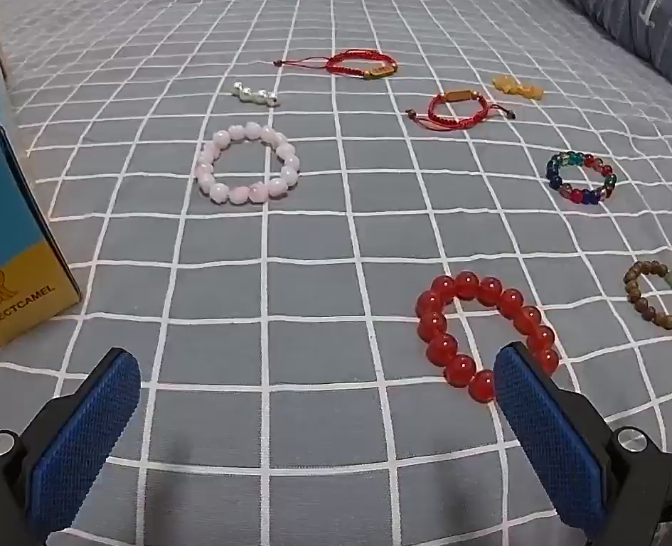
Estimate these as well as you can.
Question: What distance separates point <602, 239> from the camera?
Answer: roughly 26.1 centimeters

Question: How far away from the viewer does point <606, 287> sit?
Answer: roughly 23.5 centimeters

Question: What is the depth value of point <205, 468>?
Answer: roughly 15.7 centimeters

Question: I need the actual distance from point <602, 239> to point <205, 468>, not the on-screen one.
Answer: roughly 27.5 centimeters

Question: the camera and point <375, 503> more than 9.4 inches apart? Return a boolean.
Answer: false

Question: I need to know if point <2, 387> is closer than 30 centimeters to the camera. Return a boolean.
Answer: true

